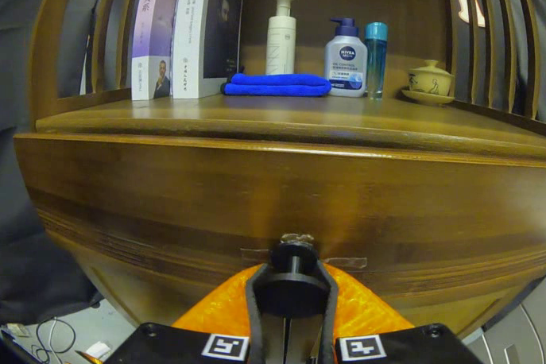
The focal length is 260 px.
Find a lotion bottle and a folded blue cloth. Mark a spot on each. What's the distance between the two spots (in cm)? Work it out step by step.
Lotion bottle: at (346, 61), depth ≈ 32.8 cm
Folded blue cloth: at (276, 84), depth ≈ 30.6 cm
Offset across the image ≈ 10.6 cm
Depth offset = 32.8 - 30.6 = 2.2 cm
Straight-line distance = √(offset across the image² + depth offset²) = √(10.6² + 2.2²) = 10.8 cm
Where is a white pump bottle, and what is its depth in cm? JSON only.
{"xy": [281, 36], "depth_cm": 33.5}
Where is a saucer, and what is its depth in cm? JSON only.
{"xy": [428, 98], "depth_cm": 33.7}
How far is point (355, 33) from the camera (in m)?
0.319
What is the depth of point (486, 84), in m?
0.296
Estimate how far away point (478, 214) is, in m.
0.124
